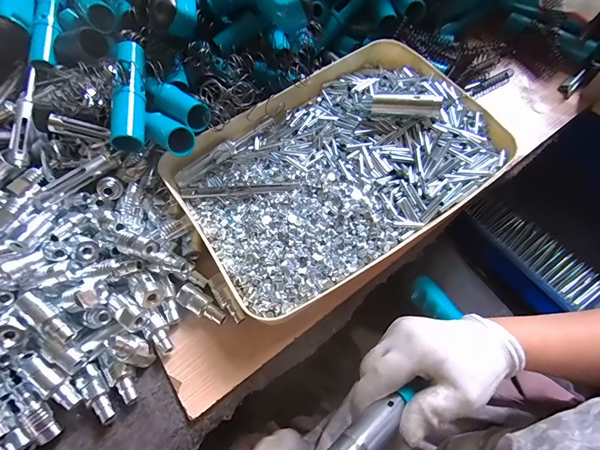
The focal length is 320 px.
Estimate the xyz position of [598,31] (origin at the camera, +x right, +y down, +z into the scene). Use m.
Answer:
(0.406, -0.263, 0.431)

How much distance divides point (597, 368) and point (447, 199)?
0.627ft

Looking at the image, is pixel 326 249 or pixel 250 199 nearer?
pixel 326 249

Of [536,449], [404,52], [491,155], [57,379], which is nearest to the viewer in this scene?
[536,449]

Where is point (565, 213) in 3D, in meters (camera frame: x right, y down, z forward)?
(0.517, -0.023, 0.615)

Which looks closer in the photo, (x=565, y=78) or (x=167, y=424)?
(x=167, y=424)

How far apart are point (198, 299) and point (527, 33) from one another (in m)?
0.56

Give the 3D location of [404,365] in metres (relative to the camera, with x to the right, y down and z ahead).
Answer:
(0.082, 0.111, 0.249)

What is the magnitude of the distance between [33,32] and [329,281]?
1.439 feet

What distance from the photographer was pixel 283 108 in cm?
37.4

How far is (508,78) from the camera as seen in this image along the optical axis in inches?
16.99

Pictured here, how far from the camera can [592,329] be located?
0.28 meters

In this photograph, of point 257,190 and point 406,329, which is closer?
point 406,329

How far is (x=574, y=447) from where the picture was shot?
214mm

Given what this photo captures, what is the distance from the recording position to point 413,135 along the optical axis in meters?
0.34

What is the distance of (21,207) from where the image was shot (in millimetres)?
295

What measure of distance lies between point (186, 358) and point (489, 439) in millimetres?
323

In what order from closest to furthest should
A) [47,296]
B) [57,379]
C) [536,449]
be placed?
1. [536,449]
2. [57,379]
3. [47,296]

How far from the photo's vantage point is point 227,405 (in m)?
0.28

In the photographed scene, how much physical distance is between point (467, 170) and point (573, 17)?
31.9 centimetres

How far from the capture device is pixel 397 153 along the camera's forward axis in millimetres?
328

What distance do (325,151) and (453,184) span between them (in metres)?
0.13

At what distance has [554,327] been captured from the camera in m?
0.29
